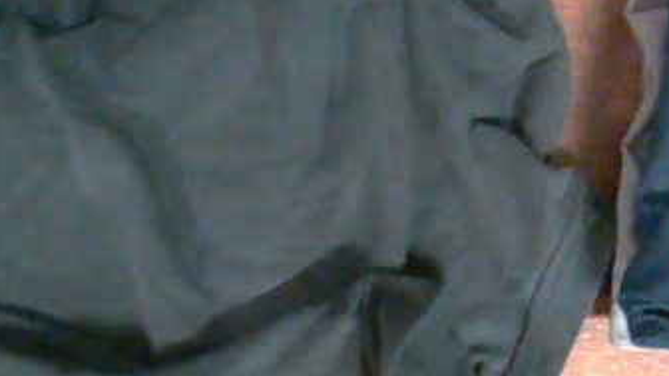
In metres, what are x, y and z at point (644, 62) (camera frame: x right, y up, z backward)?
(0.143, 0.058, -0.333)

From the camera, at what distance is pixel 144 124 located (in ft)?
1.19

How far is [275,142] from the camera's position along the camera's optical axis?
35.2cm

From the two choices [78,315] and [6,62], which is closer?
[78,315]

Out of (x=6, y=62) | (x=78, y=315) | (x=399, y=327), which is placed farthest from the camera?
(x=6, y=62)

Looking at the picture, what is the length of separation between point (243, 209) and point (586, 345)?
0.18 metres

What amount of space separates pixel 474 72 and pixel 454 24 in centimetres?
2.6

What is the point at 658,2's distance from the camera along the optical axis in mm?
310

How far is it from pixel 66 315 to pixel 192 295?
7.8 centimetres

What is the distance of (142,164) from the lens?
0.36 metres

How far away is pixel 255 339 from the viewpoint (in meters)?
0.32

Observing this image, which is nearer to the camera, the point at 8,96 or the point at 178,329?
the point at 178,329

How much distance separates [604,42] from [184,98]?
21.5cm

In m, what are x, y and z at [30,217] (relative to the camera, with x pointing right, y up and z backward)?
(-0.182, -0.017, -0.366)

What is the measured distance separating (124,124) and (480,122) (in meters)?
0.19

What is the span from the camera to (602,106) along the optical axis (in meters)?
0.33

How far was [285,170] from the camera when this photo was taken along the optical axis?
35.0cm

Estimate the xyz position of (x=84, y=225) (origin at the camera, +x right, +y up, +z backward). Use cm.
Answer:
(-14.6, -2.2, -36.1)

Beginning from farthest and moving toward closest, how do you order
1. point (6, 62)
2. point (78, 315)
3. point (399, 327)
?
1. point (6, 62)
2. point (78, 315)
3. point (399, 327)

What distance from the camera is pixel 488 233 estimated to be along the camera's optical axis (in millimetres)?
330

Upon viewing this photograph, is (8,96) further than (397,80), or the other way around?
(8,96)

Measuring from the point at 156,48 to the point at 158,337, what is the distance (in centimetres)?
16.4

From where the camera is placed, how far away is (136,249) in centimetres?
35.5
